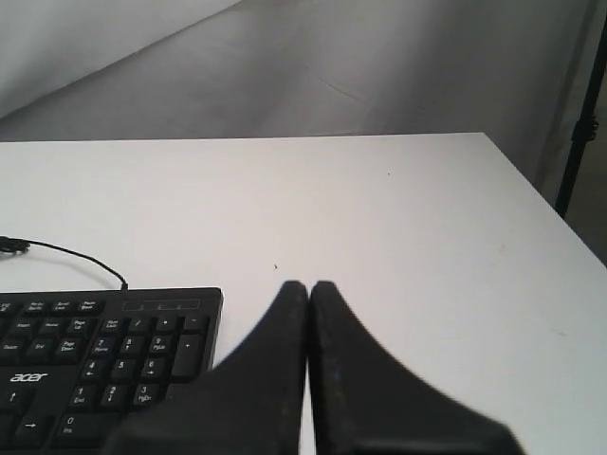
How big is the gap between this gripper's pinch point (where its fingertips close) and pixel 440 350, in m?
0.261

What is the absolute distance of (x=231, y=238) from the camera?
47.0 centimetres

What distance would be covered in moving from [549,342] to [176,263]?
31.7cm

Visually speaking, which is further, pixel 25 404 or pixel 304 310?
pixel 25 404

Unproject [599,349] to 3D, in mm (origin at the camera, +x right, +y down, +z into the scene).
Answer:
(221, 105, 352)

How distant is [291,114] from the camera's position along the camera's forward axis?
3.018ft

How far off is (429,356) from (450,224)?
188 mm

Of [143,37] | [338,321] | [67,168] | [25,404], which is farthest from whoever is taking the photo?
[143,37]

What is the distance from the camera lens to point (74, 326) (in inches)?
13.23

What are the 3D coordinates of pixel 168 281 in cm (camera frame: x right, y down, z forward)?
(-11.9, 6.4, 41.4)

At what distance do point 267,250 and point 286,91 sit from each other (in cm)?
51.5

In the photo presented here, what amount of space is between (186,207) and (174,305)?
18.4cm

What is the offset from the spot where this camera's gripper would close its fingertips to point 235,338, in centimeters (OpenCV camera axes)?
(-5.3, 6.6, 23.8)

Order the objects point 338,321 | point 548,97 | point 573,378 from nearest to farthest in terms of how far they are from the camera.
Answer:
1. point 338,321
2. point 573,378
3. point 548,97

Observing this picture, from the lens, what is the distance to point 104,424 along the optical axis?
27.5 centimetres

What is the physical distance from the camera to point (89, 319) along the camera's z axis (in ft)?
1.119

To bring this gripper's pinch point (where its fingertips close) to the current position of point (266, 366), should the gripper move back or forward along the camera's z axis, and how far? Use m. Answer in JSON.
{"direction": "back", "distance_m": 0.045}

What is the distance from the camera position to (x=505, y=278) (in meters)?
0.421

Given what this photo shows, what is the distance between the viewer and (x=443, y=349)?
0.350 meters

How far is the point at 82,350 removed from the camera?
12.64 inches

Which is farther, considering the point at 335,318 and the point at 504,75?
the point at 504,75

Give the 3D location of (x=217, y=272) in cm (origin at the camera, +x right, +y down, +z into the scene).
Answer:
(-7.8, 5.8, 42.5)

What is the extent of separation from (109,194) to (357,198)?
0.286 meters

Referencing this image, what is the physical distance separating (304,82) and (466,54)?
0.304 meters

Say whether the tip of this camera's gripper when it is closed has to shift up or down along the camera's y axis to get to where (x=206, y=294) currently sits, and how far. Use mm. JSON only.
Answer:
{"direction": "down", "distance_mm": 34}

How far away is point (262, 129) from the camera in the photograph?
3.059ft

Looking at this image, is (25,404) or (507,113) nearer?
(25,404)
